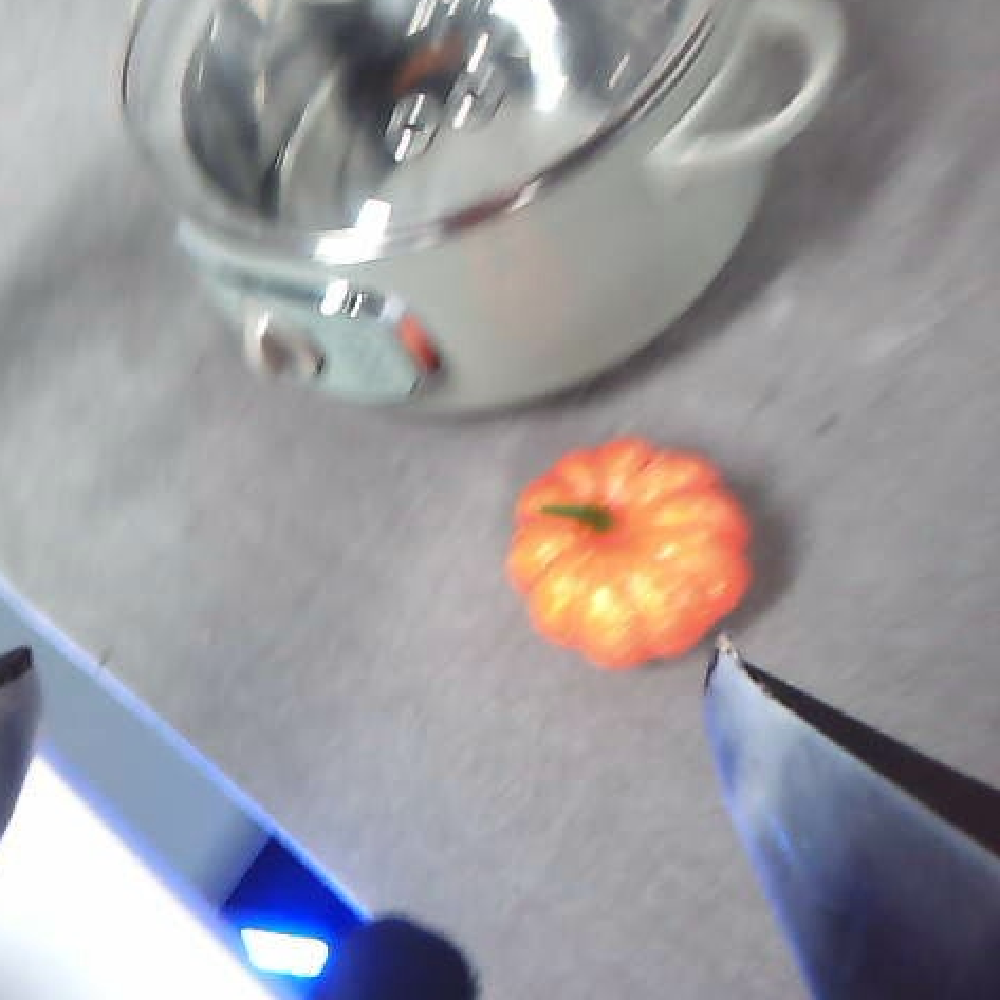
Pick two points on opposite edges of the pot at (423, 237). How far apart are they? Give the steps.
True span: about 22.6 cm
Edges: (172, 197), (757, 197)
Span in pixels = 757 - 172 = 585 px
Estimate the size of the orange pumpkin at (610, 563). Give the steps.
True span: about 8.0 cm
Edges: (531, 616), (723, 488)
Span in pixels = sqrt((723 - 531)^2 + (616 - 488)^2) = 231 px
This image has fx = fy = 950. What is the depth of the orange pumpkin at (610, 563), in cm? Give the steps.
Distance = focal length * true span / span in pixels = 950 * 8.0 / 231 = 32.9 cm
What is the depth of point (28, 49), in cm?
68.2
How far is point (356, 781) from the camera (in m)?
0.384
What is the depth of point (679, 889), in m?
0.327
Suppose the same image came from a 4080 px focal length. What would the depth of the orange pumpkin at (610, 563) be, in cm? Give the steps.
Distance = focal length * true span / span in pixels = 4080 * 8.0 / 231 = 141.3 cm
